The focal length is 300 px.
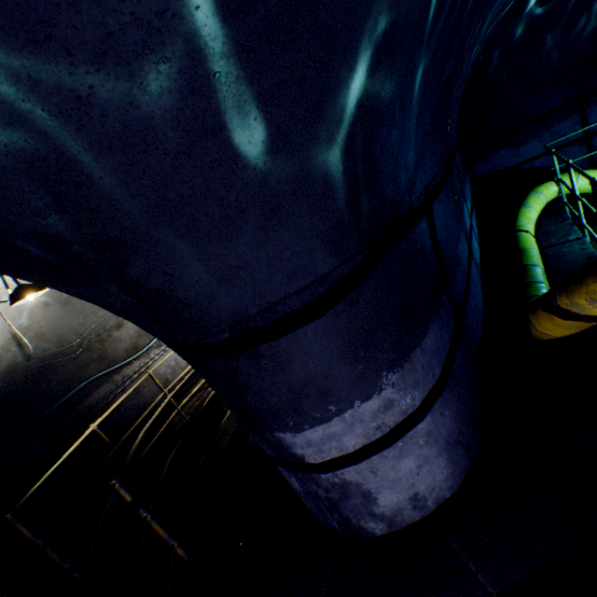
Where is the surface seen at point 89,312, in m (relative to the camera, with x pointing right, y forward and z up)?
(-4.38, 6.24, -0.30)

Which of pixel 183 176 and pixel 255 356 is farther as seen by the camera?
pixel 255 356

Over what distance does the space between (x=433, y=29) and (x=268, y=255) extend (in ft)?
5.14

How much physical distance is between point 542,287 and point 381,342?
3109 millimetres

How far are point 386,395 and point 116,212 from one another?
1.95m

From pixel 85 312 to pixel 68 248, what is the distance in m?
5.91

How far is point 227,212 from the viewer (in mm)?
1353

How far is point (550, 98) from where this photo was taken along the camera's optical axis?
6.57m

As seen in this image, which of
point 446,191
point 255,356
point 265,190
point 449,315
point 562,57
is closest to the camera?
point 265,190

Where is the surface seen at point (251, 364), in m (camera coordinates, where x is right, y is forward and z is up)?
(-0.30, 1.91, -0.42)

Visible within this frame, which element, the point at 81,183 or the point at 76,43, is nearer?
the point at 76,43

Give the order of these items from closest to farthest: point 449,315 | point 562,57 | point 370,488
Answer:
point 370,488 → point 449,315 → point 562,57

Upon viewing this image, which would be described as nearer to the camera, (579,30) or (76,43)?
(76,43)

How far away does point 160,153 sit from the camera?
1.10m

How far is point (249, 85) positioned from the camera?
1068mm

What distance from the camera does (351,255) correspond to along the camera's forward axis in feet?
5.81

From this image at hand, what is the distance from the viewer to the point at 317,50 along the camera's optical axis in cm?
113

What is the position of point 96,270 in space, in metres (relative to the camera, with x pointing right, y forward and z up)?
(-1.00, 1.49, 0.14)

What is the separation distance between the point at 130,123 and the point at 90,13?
0.89ft

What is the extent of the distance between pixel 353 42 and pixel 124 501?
6.23m

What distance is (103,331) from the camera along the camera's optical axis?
21.5 ft

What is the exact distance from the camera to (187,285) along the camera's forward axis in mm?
1565

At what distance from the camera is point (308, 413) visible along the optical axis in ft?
6.81
